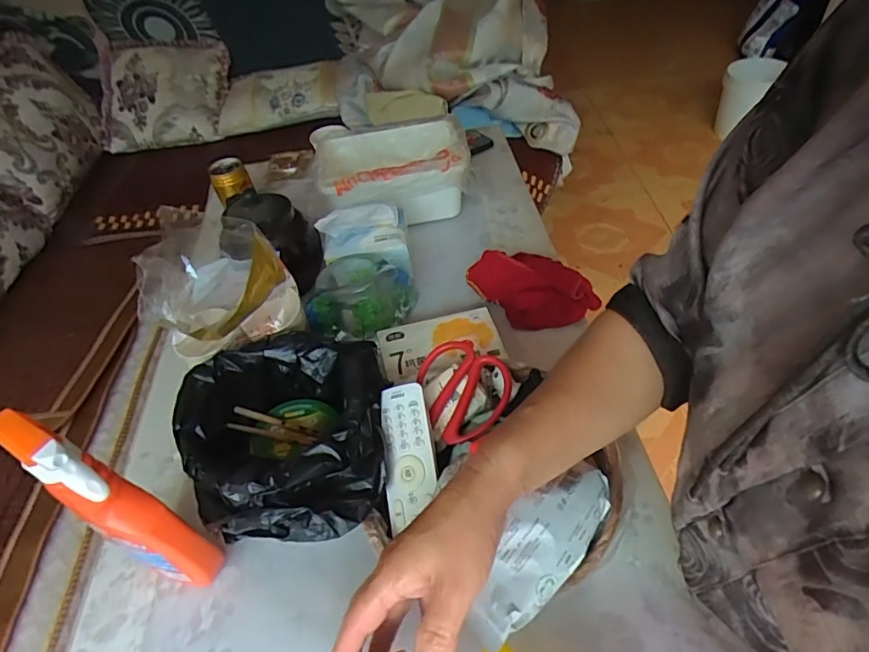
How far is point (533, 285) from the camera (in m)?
0.676
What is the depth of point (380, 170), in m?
0.819
